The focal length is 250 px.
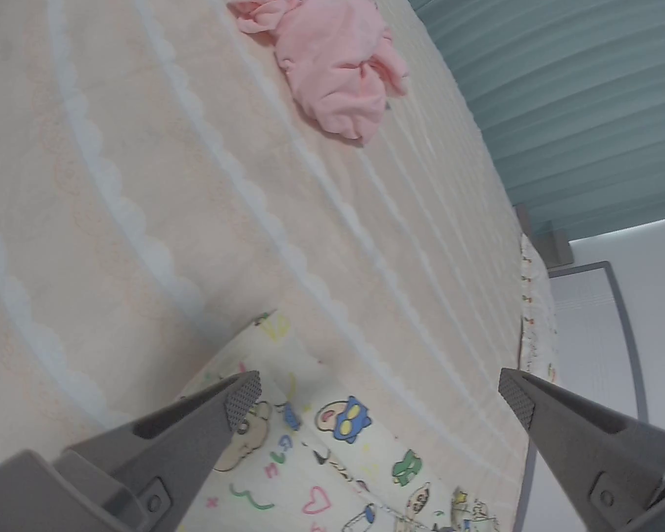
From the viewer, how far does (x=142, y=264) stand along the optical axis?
13.0 cm

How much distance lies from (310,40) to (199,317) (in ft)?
0.82

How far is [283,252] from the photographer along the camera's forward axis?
0.19 m

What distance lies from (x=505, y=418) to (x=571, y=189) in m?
1.41

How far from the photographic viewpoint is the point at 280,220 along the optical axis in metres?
0.20

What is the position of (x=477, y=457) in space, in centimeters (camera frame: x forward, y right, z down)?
(34.8, 24.4, 35.5)

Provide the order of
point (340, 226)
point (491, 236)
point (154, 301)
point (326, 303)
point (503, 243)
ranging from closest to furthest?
point (154, 301) → point (326, 303) → point (340, 226) → point (491, 236) → point (503, 243)

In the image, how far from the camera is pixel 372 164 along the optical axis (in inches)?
11.38

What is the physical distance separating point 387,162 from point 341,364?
9.86 inches

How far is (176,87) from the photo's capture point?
0.15 meters

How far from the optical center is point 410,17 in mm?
636

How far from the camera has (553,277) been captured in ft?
3.61

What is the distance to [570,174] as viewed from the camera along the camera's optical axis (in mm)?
995

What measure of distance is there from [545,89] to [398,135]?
48.82 inches

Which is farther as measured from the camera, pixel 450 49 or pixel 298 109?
pixel 450 49

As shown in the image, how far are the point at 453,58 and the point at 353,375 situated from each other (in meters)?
1.50

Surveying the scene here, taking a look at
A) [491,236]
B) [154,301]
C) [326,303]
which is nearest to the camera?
[154,301]

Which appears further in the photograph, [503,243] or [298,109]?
[503,243]

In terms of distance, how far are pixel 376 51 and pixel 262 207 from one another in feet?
0.74

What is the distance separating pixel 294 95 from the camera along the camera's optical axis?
0.22 metres

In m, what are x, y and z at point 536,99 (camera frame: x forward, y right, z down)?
(0.861, 1.004, -0.851)

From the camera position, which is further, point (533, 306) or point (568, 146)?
point (568, 146)

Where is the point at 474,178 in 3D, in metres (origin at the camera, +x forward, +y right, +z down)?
(0.622, 0.398, -0.251)
